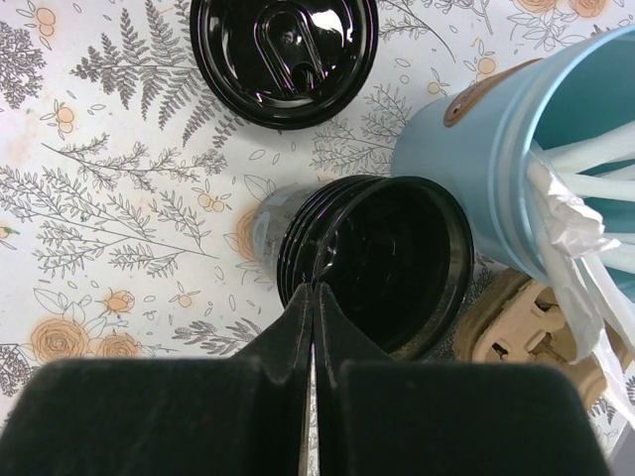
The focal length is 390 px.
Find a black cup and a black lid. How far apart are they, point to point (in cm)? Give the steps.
Black cup: at (387, 240), depth ≈ 22.0 cm
Black lid: at (285, 63), depth ≈ 20.2 cm
Difference in the image plane ≈ 10.7 cm
Depth difference = 22.0 - 20.2 = 1.8 cm
Straight-line distance = sqrt(difference in the image plane^2 + depth difference^2) = sqrt(10.7^2 + 1.8^2) = 10.9 cm
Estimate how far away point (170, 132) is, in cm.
26.6
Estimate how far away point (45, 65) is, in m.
0.25
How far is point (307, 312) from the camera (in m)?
0.11
